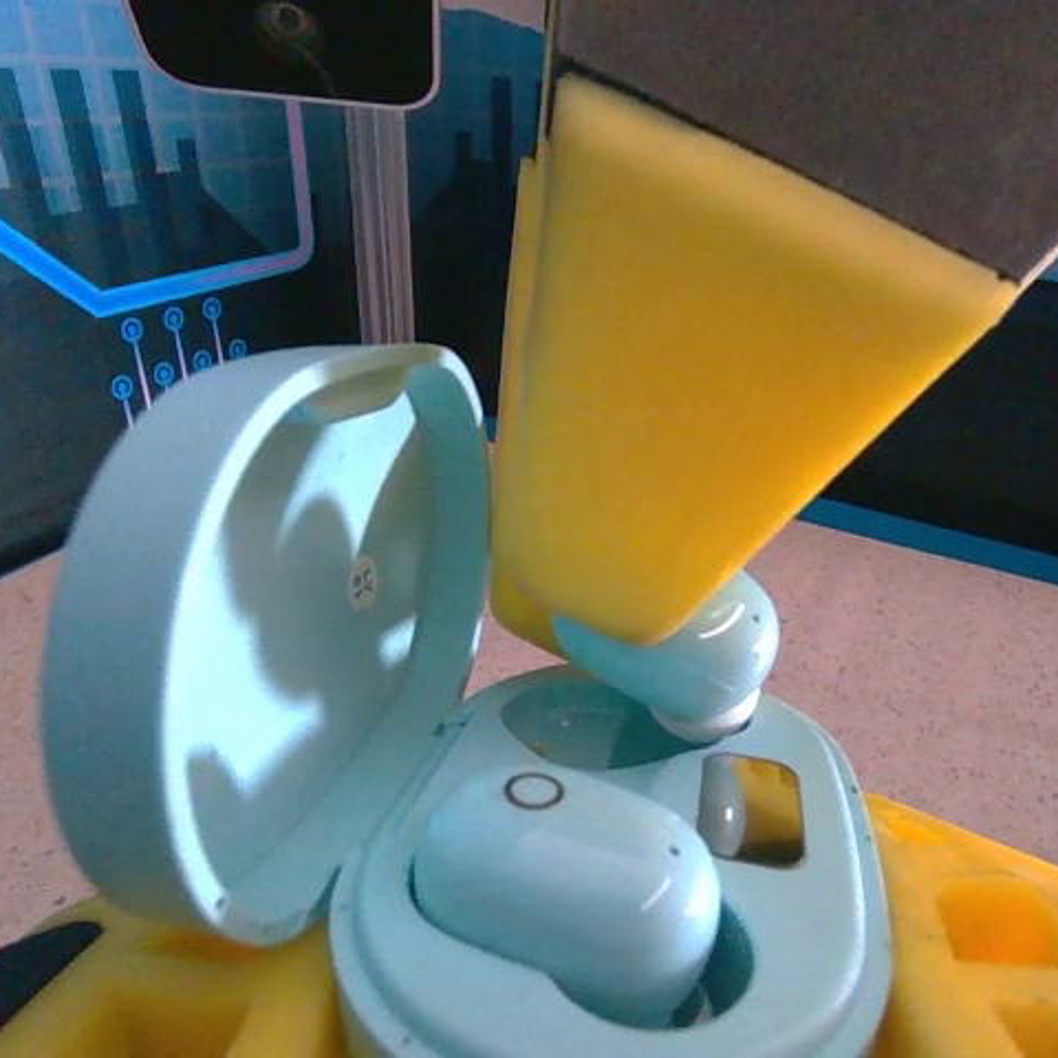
right or left: where does the lid have to go to get to the light blue earbud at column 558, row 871?
Answer:
Right.
relative to the light blue charging case at column 261, row 732, is the light blue earbud left or right in the picture?
Answer:
Right.
To bring the light blue earbud over to the lid, does the robot need to move it down or up in the image?
Answer:
Up.
Would the light blue earbud be too wide for fingers opened to 1.3in? (yes/no)
Answer:
No.
